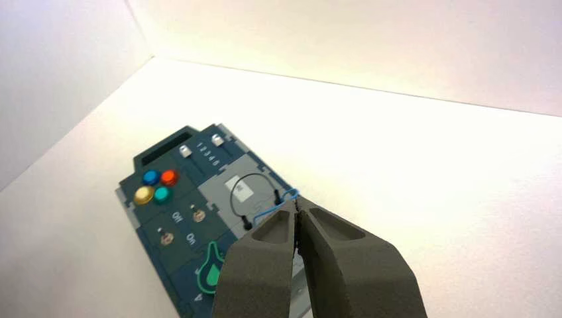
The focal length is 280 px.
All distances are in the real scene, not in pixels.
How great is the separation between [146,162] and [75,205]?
0.641ft

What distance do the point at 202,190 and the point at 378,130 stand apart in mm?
340

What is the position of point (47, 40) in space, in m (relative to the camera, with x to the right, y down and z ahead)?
(-0.543, -0.273, 0.653)

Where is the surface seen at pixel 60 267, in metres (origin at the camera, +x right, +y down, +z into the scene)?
(-0.384, 0.194, 0.490)

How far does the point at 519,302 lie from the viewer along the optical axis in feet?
1.083

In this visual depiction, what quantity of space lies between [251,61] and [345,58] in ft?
0.809

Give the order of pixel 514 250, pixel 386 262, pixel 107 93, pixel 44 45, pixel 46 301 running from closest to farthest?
pixel 386 262 → pixel 514 250 → pixel 46 301 → pixel 44 45 → pixel 107 93

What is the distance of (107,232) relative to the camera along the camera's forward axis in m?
0.520

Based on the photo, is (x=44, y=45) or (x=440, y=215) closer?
(x=440, y=215)

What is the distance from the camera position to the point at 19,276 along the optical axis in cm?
49.0

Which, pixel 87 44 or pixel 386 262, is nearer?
pixel 386 262

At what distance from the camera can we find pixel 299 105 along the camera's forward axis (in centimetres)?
61.8

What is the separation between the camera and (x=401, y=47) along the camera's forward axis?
0.512m

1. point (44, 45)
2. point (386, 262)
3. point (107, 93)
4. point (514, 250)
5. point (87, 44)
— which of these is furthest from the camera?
point (107, 93)

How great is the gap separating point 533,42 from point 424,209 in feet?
0.991

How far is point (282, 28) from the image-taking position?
1.961ft

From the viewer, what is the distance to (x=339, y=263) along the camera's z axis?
0.075m

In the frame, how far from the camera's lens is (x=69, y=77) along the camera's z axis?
71.3 cm

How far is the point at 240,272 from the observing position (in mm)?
71

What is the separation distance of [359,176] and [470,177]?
0.171m

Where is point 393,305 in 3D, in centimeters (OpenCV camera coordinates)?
(2.8, 3.7, 7.0)

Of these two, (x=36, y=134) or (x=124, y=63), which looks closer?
(x=36, y=134)

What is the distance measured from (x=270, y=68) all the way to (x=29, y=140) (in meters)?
0.600
